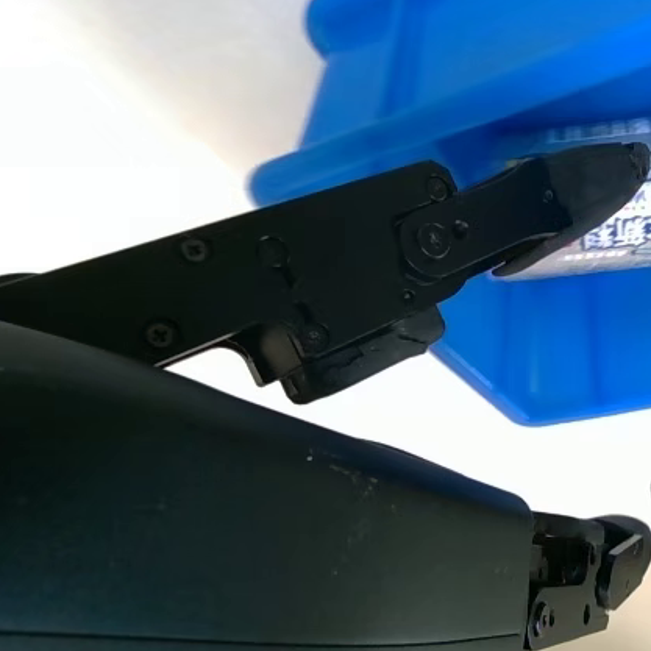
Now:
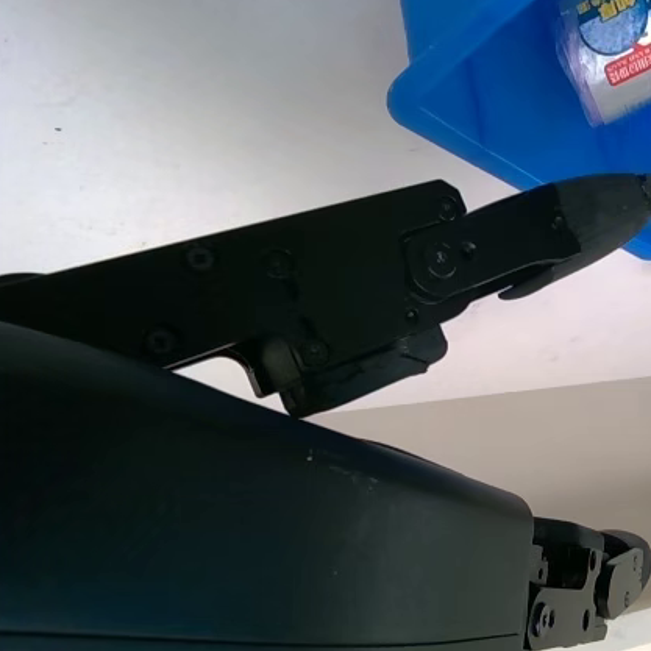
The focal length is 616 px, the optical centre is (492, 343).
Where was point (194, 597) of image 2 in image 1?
on the gripper
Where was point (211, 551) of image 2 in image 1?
on the gripper
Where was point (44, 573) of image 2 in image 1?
on the gripper
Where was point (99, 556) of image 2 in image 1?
on the gripper
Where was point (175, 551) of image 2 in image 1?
on the gripper
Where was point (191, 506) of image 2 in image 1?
on the gripper
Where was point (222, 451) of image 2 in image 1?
on the gripper
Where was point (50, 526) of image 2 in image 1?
on the gripper
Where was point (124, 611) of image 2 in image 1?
on the gripper
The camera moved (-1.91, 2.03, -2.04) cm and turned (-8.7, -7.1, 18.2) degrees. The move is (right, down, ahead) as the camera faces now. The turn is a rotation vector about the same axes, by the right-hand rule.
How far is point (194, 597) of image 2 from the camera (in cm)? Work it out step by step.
Same point in image 1: it moves with the camera, so can't triangulate
Depth by eye ~ 5.4 cm
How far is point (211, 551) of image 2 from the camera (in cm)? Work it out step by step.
Same point in image 1: it moves with the camera, so can't triangulate
Depth by eye ~ 5.5 cm
